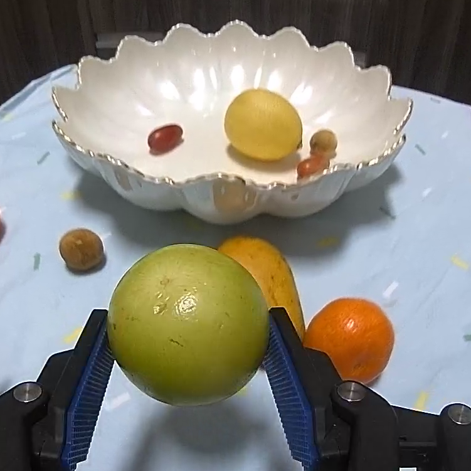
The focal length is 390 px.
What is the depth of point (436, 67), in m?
0.601
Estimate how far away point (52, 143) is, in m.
0.348
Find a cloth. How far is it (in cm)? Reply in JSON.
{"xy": [438, 241], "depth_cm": 23.4}
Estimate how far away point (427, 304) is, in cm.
20.0
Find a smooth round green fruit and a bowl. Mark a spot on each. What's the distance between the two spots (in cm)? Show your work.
Smooth round green fruit: at (187, 315), depth ~ 8.9 cm
Bowl: at (183, 79), depth ~ 38.7 cm
Offset in the image plane ~ 16.6 cm
Depth offset = 38.7 - 8.9 = 29.8 cm
Total distance = sqrt(offset in the image plane**2 + depth offset**2) = sqrt(16.6**2 + 29.8**2) = 34.1 cm
